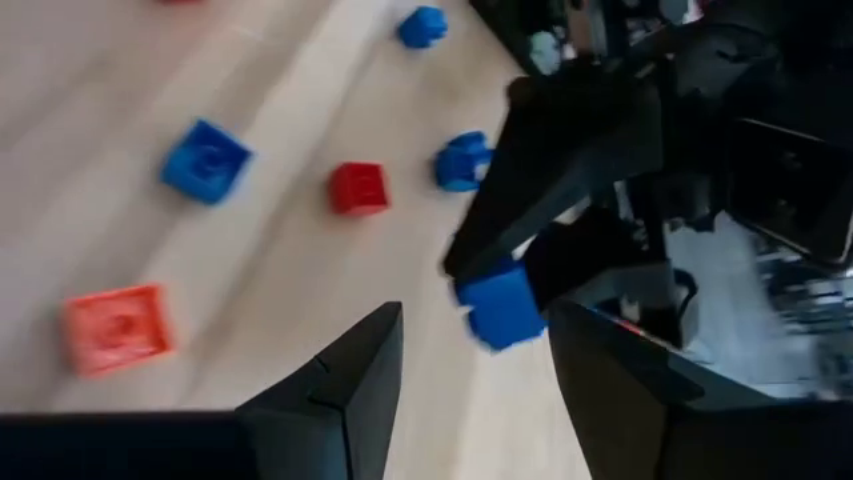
### Report the horizontal and vertical correction that brings the gripper in line with the small orange block at x=116, y=328.
Roughly 138 millimeters left and 39 millimeters down.

### how far is the hand from the blue cube at x=504, y=319 at the finger tips
Estimated at 47 millimeters.

### Would you say the red block at x=356, y=184 is left or right of the gripper?
I'd say left.

### Tell me the end-effector-frame translation to the blue block at x=208, y=158.
124 millimeters left, 19 millimeters up and 126 millimeters forward, relative to the hand.

### How far forward of the tool tip is the small orange block at x=116, y=328, along the tool axis?
55 millimeters or so.

### What's the depth to the red block at x=356, y=184?
It's about 287 millimeters away.

